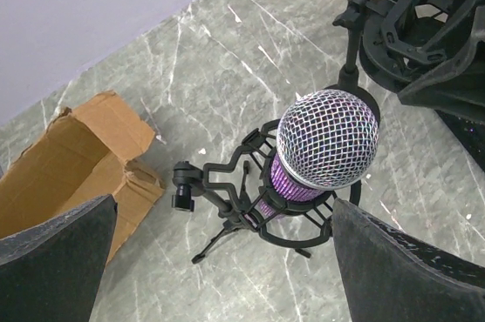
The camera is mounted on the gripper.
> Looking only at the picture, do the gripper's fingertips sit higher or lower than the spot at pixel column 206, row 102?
lower
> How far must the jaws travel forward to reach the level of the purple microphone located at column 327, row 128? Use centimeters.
4.2 cm
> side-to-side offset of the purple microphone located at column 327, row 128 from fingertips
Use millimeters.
right 47 mm
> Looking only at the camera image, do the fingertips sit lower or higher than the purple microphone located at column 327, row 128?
lower
